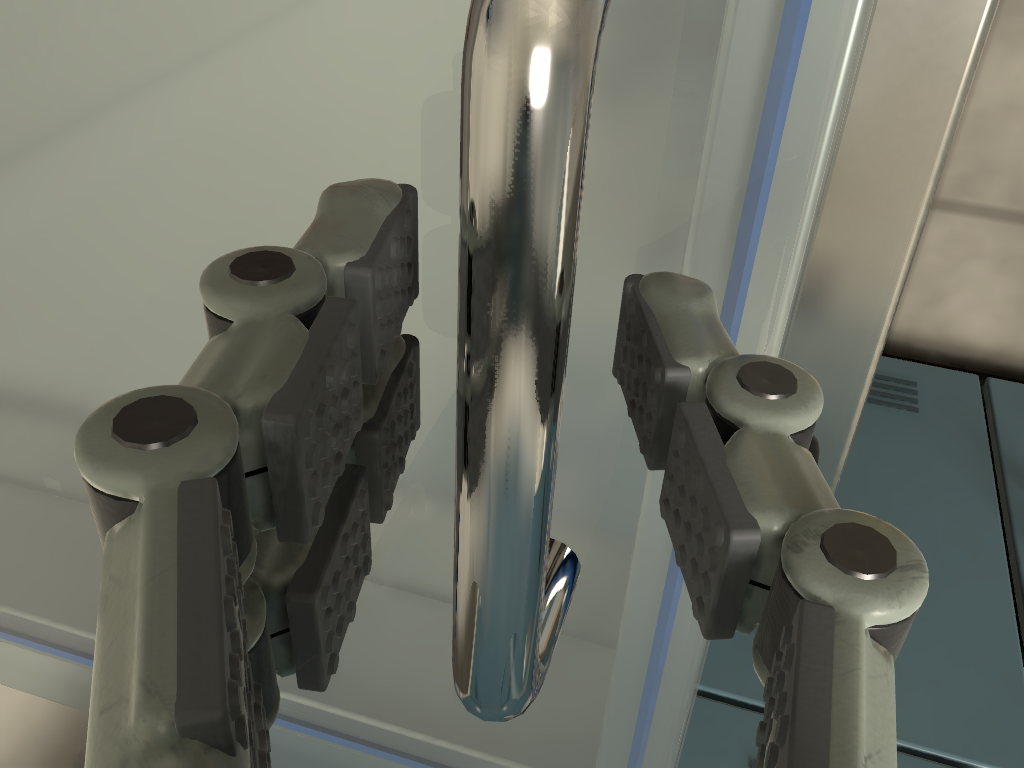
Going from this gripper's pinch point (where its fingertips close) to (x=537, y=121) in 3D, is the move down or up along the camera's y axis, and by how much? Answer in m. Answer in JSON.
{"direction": "up", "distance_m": 0.021}

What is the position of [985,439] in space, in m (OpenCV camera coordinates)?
(0.530, 0.062, 1.075)

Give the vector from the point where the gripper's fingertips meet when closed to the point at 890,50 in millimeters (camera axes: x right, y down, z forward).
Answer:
(115, -96, 148)

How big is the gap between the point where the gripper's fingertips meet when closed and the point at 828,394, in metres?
0.252

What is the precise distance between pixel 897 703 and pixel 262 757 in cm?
80.1

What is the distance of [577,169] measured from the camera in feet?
0.338

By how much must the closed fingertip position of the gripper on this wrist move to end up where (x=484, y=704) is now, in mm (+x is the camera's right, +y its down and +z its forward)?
(-5, 57, 8)

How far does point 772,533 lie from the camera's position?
10.4 cm

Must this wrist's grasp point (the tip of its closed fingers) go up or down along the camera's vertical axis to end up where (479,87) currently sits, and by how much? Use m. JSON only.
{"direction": "up", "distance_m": 0.024}

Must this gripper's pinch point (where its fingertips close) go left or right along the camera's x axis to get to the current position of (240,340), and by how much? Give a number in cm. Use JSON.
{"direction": "left", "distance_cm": 3.1}

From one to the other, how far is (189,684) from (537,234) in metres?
0.058

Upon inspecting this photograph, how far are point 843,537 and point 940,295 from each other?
1.267 m

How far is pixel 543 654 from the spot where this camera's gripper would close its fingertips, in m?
0.060

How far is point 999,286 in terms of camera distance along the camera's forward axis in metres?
1.219

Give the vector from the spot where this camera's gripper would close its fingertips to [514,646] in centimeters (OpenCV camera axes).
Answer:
(-0.1, 4.6, 0.0)

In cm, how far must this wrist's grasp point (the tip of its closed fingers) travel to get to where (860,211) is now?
21.9

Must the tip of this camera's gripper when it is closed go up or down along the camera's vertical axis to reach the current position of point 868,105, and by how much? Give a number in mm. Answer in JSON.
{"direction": "up", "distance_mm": 82}

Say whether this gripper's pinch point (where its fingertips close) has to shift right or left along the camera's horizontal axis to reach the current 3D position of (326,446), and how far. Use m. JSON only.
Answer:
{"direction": "left", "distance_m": 0.021}

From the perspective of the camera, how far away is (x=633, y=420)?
145 millimetres

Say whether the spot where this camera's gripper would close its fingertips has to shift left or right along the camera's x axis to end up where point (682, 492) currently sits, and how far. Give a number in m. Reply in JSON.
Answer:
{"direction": "right", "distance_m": 0.020}
